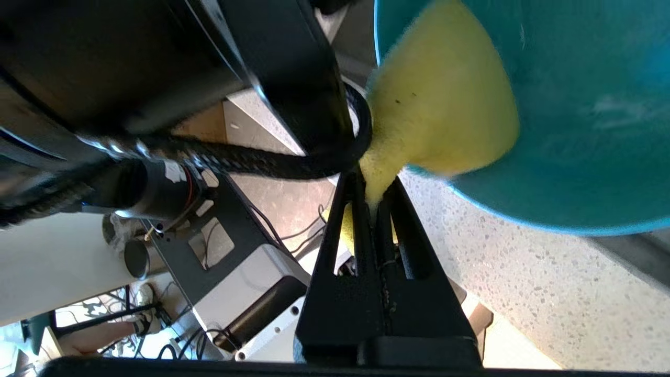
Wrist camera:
**Question:** Identify the one closer to the camera: the spot at (623, 242) or the spot at (121, 94).
(A) the spot at (623, 242) (B) the spot at (121, 94)
**Answer:** (B) the spot at (121, 94)

**Question:** Depth reading at the spot at (181, 174)?
(A) 28.8 cm (B) 47.0 cm
**Answer:** (B) 47.0 cm

**Question:** In this image, which is closer: the spot at (36, 322) or the spot at (270, 245)?
(A) the spot at (270, 245) (B) the spot at (36, 322)
**Answer:** (A) the spot at (270, 245)

**Question:** Can you tell how far the spot at (514, 315) is from the camera?
(A) 17.0 cm (B) 30.1 cm
**Answer:** (B) 30.1 cm

**Question:** Taking depth into account, what's the distance between the spot at (623, 242) and the spot at (270, 245)?
(A) 37.4 cm (B) 70.8 cm
**Answer:** (A) 37.4 cm

